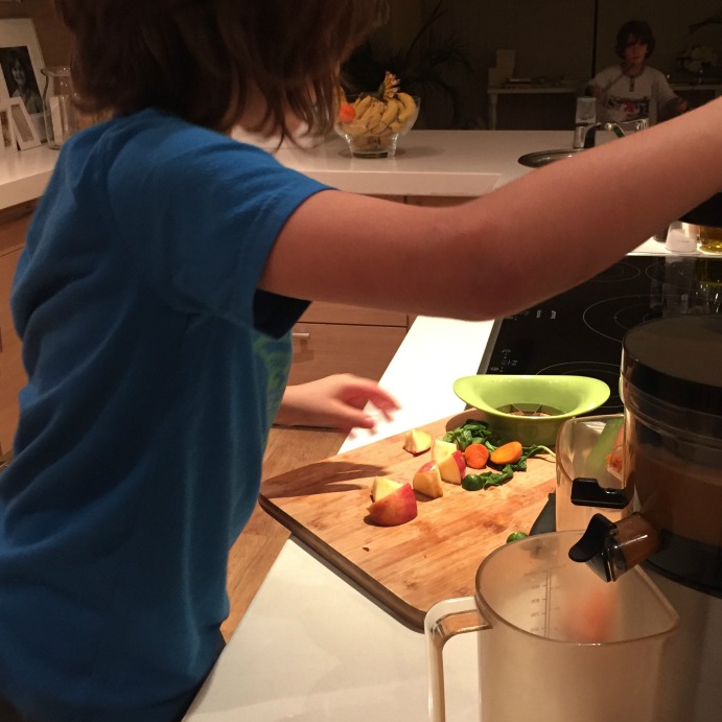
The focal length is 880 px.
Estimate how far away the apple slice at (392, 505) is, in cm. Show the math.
Edges: (367, 509), (417, 509)
Real size ≈ 4.8 cm
Apparent size = 417 - 367 = 50 px
Depth = focal length · real size / apparent size = 880 · 4.8 / 50 = 84.5 cm
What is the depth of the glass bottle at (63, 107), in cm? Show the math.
Edges: (54, 67), (58, 149)
Real size ≈ 27.9 cm
Apparent size = √((58 - 54)² + (149 - 67)²) = 82 px
Depth = focal length · real size / apparent size = 880 · 27.9 / 82 = 299.4 cm
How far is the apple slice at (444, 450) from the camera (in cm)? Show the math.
Edges: (431, 450), (457, 450)
Real size ≈ 2.8 cm
Apparent size = 457 - 431 = 26 px
Depth = focal length · real size / apparent size = 880 · 2.8 / 26 = 94.8 cm
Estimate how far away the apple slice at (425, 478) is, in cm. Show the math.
Edges: (431, 460), (431, 500)
Real size ≈ 3.9 cm
Apparent size = 500 - 460 = 40 px
Depth = focal length · real size / apparent size = 880 · 3.9 / 40 = 85.8 cm
